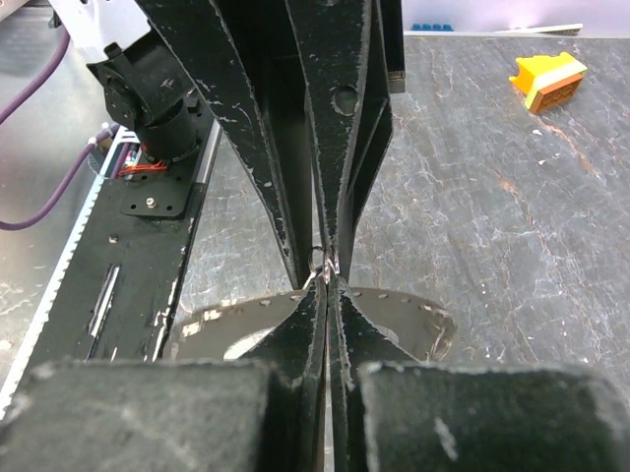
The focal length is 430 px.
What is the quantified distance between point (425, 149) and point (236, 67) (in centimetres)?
40.1

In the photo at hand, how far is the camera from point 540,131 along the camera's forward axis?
1.627 ft

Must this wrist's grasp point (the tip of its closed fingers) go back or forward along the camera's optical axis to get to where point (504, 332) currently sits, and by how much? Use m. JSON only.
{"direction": "forward", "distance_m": 0.225}

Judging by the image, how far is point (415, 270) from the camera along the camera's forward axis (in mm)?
412

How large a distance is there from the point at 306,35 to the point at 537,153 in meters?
0.450

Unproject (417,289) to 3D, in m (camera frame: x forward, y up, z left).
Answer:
(0.402, -0.051, -0.098)

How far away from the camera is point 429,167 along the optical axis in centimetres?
47.8

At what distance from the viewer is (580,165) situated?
466 millimetres

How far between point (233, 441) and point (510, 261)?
42.9cm

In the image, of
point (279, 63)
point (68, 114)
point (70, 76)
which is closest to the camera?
point (279, 63)

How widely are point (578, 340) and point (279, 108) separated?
0.357 meters

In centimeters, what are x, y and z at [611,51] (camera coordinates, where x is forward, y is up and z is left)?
(56.3, 25.4, -40.8)

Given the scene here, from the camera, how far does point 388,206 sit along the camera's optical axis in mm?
454

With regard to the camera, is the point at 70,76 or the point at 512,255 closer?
the point at 512,255

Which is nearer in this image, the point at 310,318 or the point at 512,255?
the point at 310,318

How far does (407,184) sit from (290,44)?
34.7cm

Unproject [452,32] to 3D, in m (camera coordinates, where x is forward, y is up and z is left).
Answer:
(0.604, 0.293, -0.199)

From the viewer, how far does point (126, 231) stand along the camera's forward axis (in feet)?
1.485

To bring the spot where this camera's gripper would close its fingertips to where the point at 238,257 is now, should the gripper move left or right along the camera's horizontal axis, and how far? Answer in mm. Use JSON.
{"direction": "left", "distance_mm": 81}

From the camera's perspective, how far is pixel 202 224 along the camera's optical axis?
45.7 cm

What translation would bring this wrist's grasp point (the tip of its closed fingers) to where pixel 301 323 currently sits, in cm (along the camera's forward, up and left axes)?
(-4.8, -0.3, 0.8)

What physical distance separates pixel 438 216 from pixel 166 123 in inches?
11.74

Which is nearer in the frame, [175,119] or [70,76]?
[175,119]

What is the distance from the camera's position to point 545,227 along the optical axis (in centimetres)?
42.8

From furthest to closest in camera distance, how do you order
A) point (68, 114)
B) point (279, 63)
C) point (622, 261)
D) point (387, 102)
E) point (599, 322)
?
point (68, 114) → point (622, 261) → point (599, 322) → point (387, 102) → point (279, 63)

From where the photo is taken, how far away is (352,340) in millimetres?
89

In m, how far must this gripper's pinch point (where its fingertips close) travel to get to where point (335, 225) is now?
0.021
